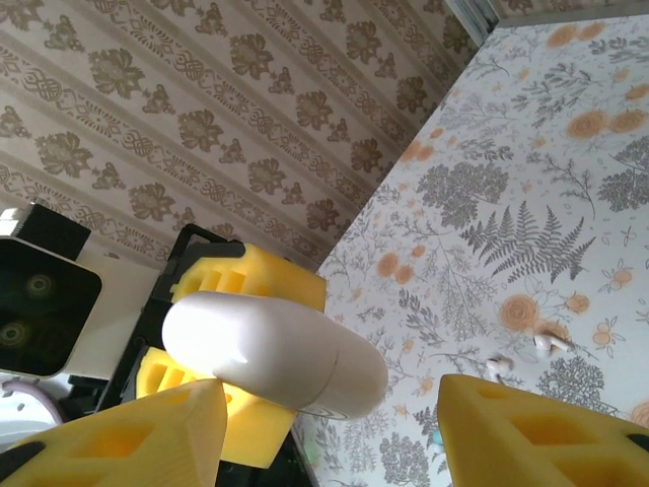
The straight-line distance between the spot at pixel [165, 144] and the table at pixel [526, 152] is 0.524 m.
The distance between the lens and the table at pixel [526, 152] is 0.506 m.
The distance from the camera to the spot at pixel [280, 94] exceeds that to the spot at pixel [217, 270] by 0.514 m.
For the spot at pixel [265, 413] versus the spot at pixel [66, 386], the deeper object is the spot at pixel [66, 386].
Between the spot at pixel [169, 275] and the spot at pixel [165, 144], the one lying at greater depth is the spot at pixel [165, 144].
From the lens, the spot at pixel [425, 351] is about 0.478 m away.
Going straight from the spot at pixel [280, 94] to the spot at pixel [217, 270] covers 0.575 m.
